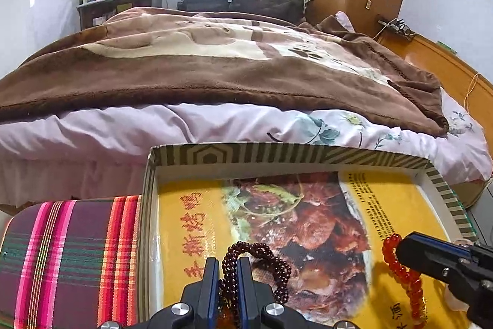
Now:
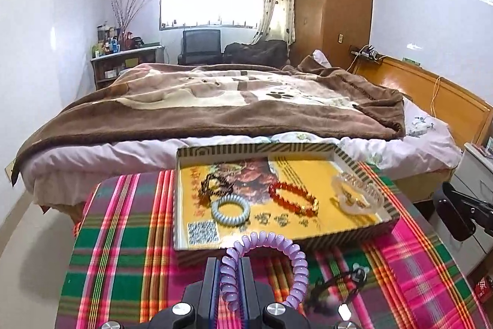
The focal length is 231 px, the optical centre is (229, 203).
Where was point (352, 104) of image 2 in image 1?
[386, 80]
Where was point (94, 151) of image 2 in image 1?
[34, 130]
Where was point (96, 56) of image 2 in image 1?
[83, 2]
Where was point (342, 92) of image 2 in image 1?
[370, 62]
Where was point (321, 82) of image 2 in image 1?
[345, 47]
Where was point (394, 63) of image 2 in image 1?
[427, 43]
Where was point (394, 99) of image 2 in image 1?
[432, 84]
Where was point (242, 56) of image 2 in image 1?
[252, 7]
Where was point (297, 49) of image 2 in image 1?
[314, 8]
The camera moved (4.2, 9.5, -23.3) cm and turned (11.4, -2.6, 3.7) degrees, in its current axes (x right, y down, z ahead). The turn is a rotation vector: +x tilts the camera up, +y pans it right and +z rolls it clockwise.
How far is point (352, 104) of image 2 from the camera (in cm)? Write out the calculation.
In image 1: (386, 80)
Lens distortion: too large to triangulate
Depth by eye ≈ 107.4 cm
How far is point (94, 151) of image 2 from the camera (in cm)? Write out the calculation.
In image 1: (34, 130)
Lens distortion: too large to triangulate
Depth by eye ≈ 53.6 cm
